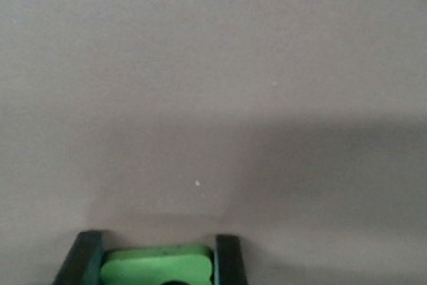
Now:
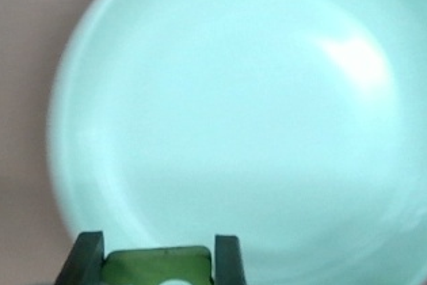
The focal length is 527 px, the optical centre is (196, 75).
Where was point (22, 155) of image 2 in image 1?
out of view
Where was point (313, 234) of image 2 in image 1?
out of view
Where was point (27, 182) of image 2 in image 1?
out of view
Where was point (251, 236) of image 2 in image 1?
out of view
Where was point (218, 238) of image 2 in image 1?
on the gripper
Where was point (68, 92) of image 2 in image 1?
out of view
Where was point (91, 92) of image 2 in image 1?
out of view
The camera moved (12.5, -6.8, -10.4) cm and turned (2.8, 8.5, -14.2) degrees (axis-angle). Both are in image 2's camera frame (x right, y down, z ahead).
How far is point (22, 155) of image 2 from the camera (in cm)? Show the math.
Same point in image 1: out of view, so can't triangulate
Estimated depth: about 25.6 cm
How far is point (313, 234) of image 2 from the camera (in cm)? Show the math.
Same point in image 1: out of view, so can't triangulate
Estimated depth: about 26.3 cm
